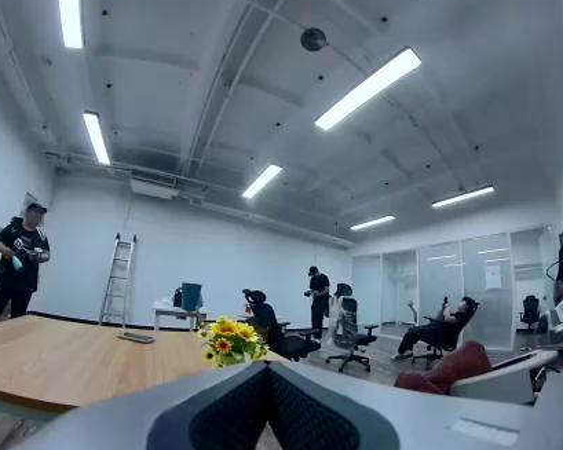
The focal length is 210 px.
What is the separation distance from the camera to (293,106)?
298.8 centimetres

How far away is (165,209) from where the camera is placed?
13.996 feet

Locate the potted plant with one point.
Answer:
[230, 343]

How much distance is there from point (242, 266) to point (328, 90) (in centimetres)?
390.9

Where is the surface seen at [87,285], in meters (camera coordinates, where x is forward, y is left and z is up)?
(2.924, 3.736, -1.032)

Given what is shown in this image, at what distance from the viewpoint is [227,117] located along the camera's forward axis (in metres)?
3.186

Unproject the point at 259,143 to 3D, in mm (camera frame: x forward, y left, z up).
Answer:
(3830, 396, 1529)

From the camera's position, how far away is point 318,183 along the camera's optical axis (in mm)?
5152

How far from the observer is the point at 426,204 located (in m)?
5.136

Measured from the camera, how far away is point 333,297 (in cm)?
272.2

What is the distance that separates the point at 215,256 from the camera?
14.938 ft

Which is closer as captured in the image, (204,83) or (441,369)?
(441,369)

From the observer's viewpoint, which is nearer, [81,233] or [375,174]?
[81,233]

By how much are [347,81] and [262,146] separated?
1896mm

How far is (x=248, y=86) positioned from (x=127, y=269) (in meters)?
3.836

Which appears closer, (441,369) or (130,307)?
(441,369)

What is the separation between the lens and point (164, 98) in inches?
100.54

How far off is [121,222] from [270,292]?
12.482 feet
